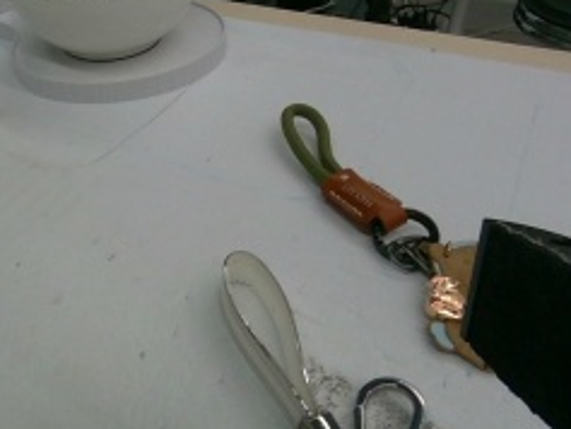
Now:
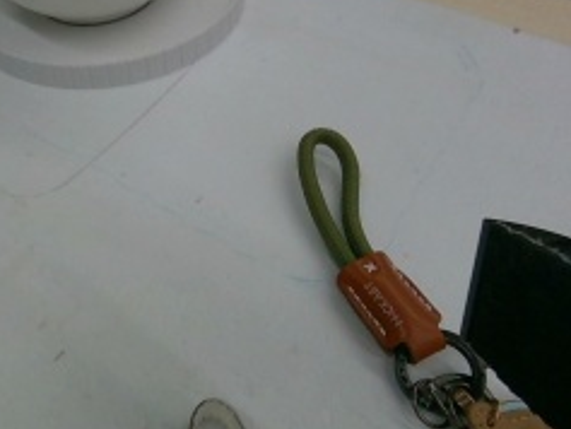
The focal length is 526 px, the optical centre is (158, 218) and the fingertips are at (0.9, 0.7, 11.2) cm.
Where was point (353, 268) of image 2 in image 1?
[332, 179]
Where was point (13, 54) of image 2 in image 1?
[51, 79]
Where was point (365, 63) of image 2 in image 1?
[324, 73]
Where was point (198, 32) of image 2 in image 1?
[196, 58]
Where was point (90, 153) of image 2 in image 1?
[119, 139]
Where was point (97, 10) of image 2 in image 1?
[118, 44]
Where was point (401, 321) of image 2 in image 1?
[371, 203]
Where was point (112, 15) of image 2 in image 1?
[128, 50]
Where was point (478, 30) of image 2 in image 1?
[404, 50]
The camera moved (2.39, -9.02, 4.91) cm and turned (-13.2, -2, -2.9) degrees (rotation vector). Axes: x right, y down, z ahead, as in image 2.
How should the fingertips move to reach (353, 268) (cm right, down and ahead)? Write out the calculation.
In image 1: (332, 179)
Lens distortion: small
Without the rotation = (332, 179) rotated by (13.2, 2, 2.9) degrees = (366, 62)
Disparity in y = 62 - 268 = -206 px
Pixels from centre = 62 - 218 = -156 px
Depth = (focal length * move down - pixels from centre * move ahead) / disparity = (526 * (-9.02) - (-156) * 4.91) / (-206) = (-4744.52 - (-765.96)) / (-206) = -3978.56 / (-206) = 19.3 cm
Right of the camera = (x - centre x) * depth / focal length = (353 - 158) * 19.3 / 526 = 7.2 cm
Down from the camera = (y - centre y) * depth / focal length = (268 - 218) * 19.3 / 526 = 1.8 cm
Offset = (right, down, depth) - fingertips = (7.2, 1.8, 19.3) - (0.9, 0.7, 11.2) = (6.3, 1.1, 8.1) cm
Between the fingers? no
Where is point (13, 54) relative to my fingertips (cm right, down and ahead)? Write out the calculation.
In image 1: (51, 79)
Lens distortion: small
Without the rotation = (51, 79) rotated by (13.2, 2, 2.9) degrees = (72, -66)
Disparity in y = -66 - 54 = -120 px
Pixels from centre = -66 - 218 = -284 px
Depth = (focal length * move down - pixels from centre * move ahead) / disparity = (526 * (-9.02) - (-284) * 4.91) / (-120) = (-4744.52 - (-1394.44)) / (-120) = -3350.08 / (-120) = 27.9 cm
Right of the camera = (x - centre x) * depth / focal length = (13 - 158) * 27.9 / 526 = -7.7 cm
Down from the camera = (y - centre y) * depth / focal length = (54 - 218) * 27.9 / 526 = -8.7 cm
Offset = (right, down, depth) - fingertips = (-7.7, -8.7, 27.9) - (0.9, 0.7, 11.2) = (-8.6, -9.4, 16.7) cm
Between the fingers? no
